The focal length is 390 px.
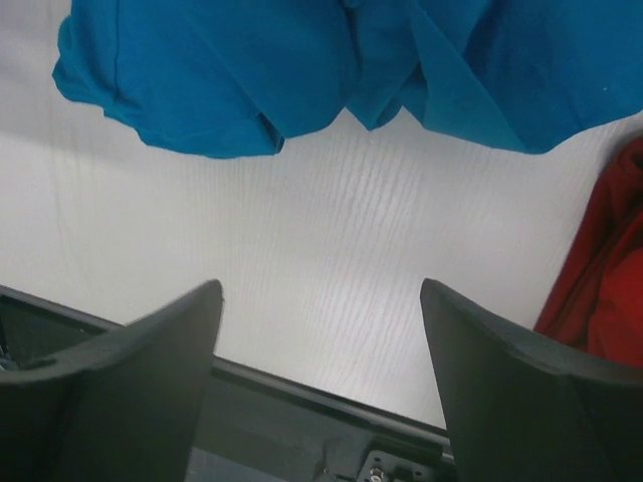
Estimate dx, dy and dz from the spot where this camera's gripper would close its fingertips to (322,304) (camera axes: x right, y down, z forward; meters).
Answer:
(0.001, 0.027, 0.149)

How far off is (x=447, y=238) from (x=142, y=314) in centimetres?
27.6

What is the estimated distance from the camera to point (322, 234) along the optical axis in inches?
10.59

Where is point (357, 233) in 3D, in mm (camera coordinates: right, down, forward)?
(23, -9, 262)

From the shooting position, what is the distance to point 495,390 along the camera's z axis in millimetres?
88

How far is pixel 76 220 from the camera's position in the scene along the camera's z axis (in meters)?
0.321

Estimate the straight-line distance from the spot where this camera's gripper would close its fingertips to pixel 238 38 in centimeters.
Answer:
10.5

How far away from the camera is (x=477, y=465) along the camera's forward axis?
99 mm

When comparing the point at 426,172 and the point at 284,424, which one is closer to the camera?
the point at 426,172

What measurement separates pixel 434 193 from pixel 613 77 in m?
0.099

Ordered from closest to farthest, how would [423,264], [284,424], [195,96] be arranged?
1. [195,96]
2. [423,264]
3. [284,424]

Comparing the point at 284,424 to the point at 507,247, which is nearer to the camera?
the point at 507,247

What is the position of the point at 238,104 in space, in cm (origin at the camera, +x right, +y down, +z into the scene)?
(-4.2, -7.1, 19.5)

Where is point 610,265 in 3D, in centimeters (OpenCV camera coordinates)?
(15.7, 1.0, 21.1)

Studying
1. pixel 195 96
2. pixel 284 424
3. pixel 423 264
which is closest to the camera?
pixel 195 96

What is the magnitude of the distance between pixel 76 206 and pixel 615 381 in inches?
13.98

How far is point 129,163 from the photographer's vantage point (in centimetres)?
28.1

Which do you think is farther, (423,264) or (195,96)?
(423,264)

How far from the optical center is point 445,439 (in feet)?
1.096

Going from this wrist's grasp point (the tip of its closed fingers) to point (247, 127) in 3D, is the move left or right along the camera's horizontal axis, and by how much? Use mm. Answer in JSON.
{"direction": "left", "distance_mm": 38}

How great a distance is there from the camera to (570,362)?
0.081 metres

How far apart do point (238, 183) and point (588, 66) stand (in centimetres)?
20.1

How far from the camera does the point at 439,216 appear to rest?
242mm

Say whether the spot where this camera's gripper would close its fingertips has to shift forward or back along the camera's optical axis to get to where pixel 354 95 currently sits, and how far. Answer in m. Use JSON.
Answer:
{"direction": "forward", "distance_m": 0.051}

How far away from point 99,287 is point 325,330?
0.691ft

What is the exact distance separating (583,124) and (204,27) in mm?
175

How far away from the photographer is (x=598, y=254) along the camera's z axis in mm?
222
